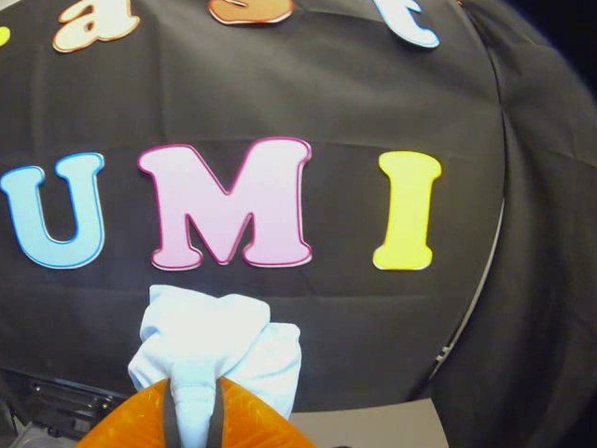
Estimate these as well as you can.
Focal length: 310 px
**Question:** Which is closer to the camera if you compare the spot at pixel (132, 242) and the spot at pixel (336, 342)?
**Answer:** spot at pixel (132, 242)

**Question:** I need to know if the spot at pixel (430, 184) is closer than 40 centimeters to the camera. Return a boolean.
**Answer:** false

**Question:** Tell me the distance from the viewpoint to the spot at pixel (323, 297). Give it in centimetres. Roughly is fine.
**Answer:** 69

**Question:** Depth estimate for the spot at pixel (408, 152), please. Give it in centimetres. Roughly is fine.
**Answer:** 64

**Question:** Depth reading at the spot at pixel (64, 56)? Give it in centimetres. Roughly is fine.
**Answer:** 48

**Question:** What's the range from the camera to the spot at pixel (212, 47)? Give it in centimetres. Roughly is fine.
**Answer:** 54

